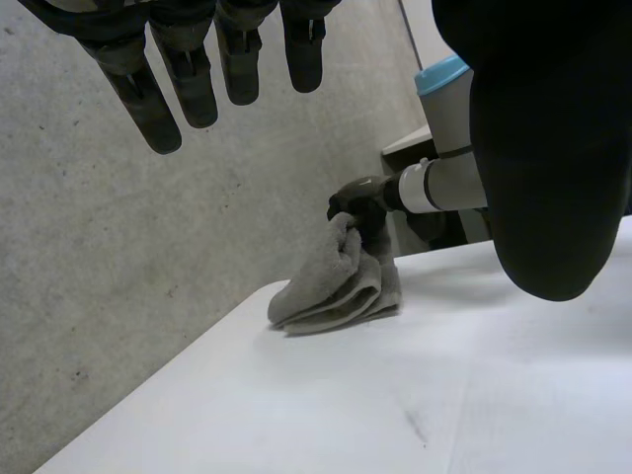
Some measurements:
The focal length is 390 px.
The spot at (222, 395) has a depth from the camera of 50.5 centimeters.
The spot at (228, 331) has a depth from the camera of 73.4 centimeters.
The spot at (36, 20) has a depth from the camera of 63.5 centimeters.
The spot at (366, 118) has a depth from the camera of 164.8 centimeters.
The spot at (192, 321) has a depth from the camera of 76.6 centimeters.
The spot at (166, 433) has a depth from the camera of 47.3 centimeters.
